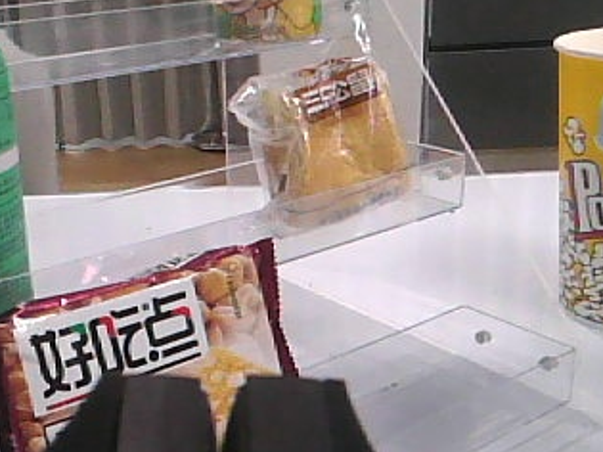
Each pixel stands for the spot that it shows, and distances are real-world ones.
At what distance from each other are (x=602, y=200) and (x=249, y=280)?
277mm

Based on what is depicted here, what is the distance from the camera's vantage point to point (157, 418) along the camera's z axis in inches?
4.15

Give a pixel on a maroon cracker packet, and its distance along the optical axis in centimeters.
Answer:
(146, 359), 37.0 centimeters

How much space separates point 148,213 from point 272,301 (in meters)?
0.470

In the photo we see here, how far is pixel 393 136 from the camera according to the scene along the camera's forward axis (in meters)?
0.523

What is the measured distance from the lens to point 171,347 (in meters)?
0.377

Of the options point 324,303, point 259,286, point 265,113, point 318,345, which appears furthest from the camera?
point 324,303

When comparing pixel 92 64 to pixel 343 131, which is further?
pixel 343 131

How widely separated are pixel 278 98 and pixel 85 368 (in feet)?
0.650

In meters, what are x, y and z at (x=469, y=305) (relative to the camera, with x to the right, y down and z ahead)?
(0.117, 0.055, 0.666)

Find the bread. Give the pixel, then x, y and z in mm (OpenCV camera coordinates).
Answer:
(332, 142), at (16, -44, 498)

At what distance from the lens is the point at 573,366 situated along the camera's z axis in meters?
0.569

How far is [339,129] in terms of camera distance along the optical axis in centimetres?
50.0

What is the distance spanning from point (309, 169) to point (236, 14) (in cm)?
10.7

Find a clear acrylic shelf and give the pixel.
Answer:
(431, 169)

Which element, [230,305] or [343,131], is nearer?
[230,305]

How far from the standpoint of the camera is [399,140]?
1.725 ft

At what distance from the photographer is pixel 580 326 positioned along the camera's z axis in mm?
629

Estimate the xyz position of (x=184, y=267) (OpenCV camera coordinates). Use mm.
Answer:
(-50, 18, 396)

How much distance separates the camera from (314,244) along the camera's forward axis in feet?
1.598
